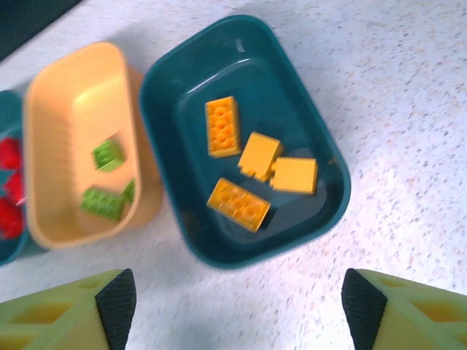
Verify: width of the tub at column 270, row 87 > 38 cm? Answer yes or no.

no

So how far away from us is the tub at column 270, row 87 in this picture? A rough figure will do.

34 cm

